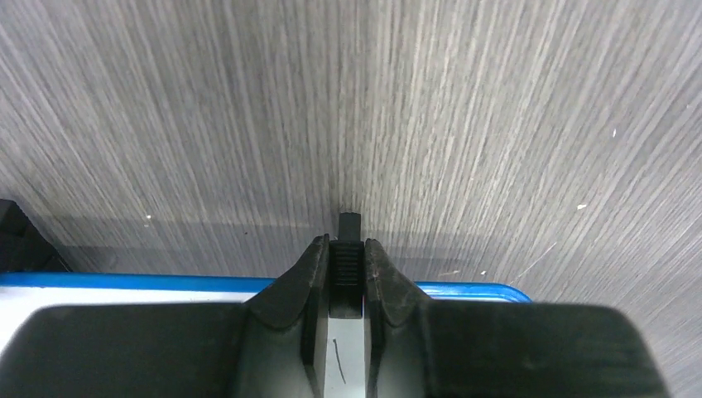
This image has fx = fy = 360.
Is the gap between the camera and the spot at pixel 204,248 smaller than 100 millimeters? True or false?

False

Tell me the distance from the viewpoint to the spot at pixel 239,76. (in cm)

11.3 centimeters or so.

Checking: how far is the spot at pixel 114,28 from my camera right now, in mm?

Roughly 103 millimeters from the viewpoint.

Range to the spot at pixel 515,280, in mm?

About 188 millimeters from the camera.

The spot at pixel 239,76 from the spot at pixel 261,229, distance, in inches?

Around 2.8 inches.

